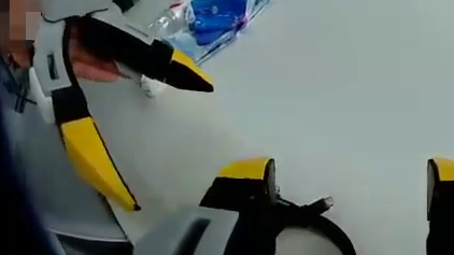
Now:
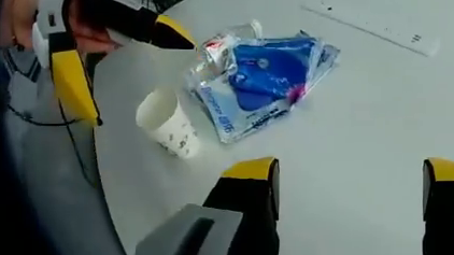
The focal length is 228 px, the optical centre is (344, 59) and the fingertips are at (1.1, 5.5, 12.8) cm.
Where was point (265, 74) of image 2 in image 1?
[216, 16]
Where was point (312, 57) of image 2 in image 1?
out of view
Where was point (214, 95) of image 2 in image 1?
[179, 40]
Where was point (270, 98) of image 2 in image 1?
[221, 31]
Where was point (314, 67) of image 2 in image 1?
[252, 1]
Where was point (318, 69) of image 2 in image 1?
[257, 5]
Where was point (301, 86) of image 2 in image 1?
[243, 16]
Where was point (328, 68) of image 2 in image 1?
[265, 4]
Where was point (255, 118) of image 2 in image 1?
[209, 46]
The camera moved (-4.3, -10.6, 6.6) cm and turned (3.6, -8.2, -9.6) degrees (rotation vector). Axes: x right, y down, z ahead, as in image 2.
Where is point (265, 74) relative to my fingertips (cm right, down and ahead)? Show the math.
Same point in image 1: (216, 16)
Lens distortion: too large to triangulate
Depth ≈ 31.1 cm
Right of the camera ≈ -11.4 cm
Down from the camera ≈ 2.1 cm
From the fingertips = (right, down, depth) − fingertips = (-11.4, 2.1, 31.1) − (1.1, 5.5, 12.8) = (-12.5, -3.4, 18.3) cm
Is that point where the fingertips would close? no
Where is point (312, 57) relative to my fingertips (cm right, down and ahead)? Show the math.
Same point in image 1: out of view, so can't triangulate
Depth ≈ 30.9 cm
Right of the camera = (x − centre x) × depth ÷ focal length = (312 − 344) × 30.9 ÷ 228 = -4.3 cm
Down from the camera = (y − centre y) × depth ÷ focal length = (57 − 59) × 30.9 ÷ 228 = -0.3 cm
From the fingertips = (right, down, depth) − fingertips = (-4.3, -0.3, 30.9) − (1.1, 5.5, 12.8) = (-5.4, -5.8, 18.1) cm
Is that point where the fingertips would close? no
